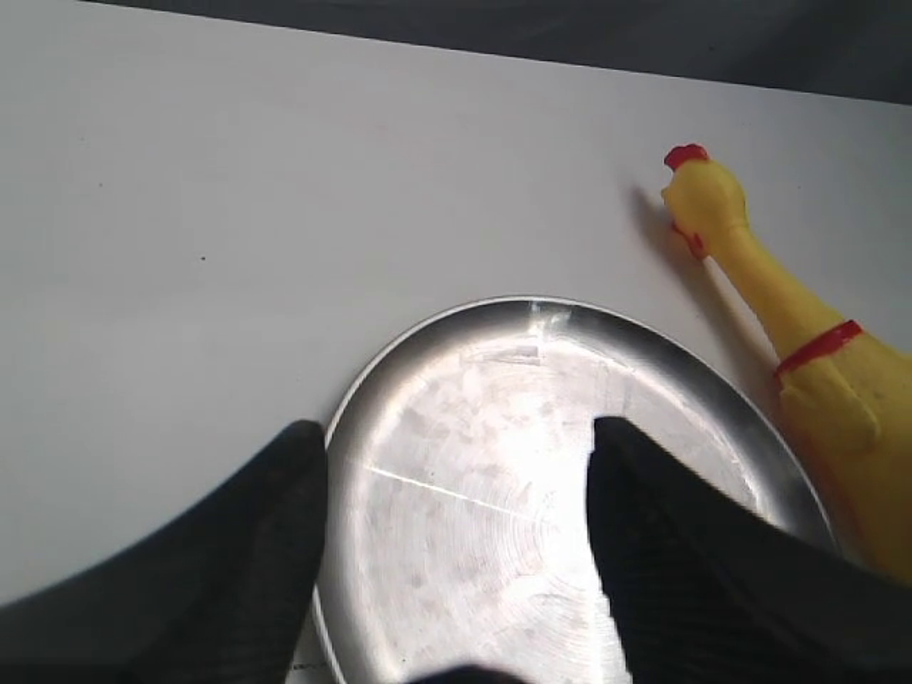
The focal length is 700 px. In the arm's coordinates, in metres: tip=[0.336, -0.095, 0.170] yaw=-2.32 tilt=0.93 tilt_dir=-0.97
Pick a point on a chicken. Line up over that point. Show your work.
Chicken: pixel (770, 294)
Going straight down, the gripper lands at: (323, 628)
Gap right in the picture ≈ 0.235 m
Gap up in the picture ≈ 0.180 m
Picture right, in the arm's axes = (cos(yaw), sin(yaw)) = (cos(-2.32), sin(-2.32)) = (-0.681, -0.732)
Picture up, in the arm's axes = (-sin(yaw), cos(yaw)) = (0.732, -0.681)
Move = gap right × picture right + gap up × picture up = 0.235 × (-0.681, -0.732) + 0.180 × (0.732, -0.681) = (-0.028, -0.295) m
New position = tip + move = (0.336, -0.095) + (-0.028, -0.295) = (0.308, -0.390) m
Distance to move = √((-0.028)² + (-0.295)²) = 0.296 m
Lined up to begin with (within 0.02 m)? 0.296 ≥ 0.02, so no
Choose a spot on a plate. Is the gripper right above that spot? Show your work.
Plate: pixel (470, 429)
Going straight down, the gripper lands at: (323, 628)
Gap right in the picture ≈ 0.066 m
Gap up in the picture ≈ 0.095 m
Picture right, in the arm's axes = (cos(yaw), sin(yaw)) = (cos(-2.32), sin(-2.32)) = (-0.681, -0.732)
Picture up, in the arm's axes = (-sin(yaw), cos(yaw)) = (0.732, -0.681)
Move = gap right × picture right + gap up × picture up = 0.066 × (-0.681, -0.732) + 0.095 × (0.732, -0.681) = (0.025, -0.113) m
New position = tip + move = (0.336, -0.095) + (0.025, -0.113) = (0.361, -0.208) m
Distance to move = √(0.025² + (-0.113)²) = 0.116 m
Lined up (within 0.02 m)? 0.116 ≥ 0.02, so no
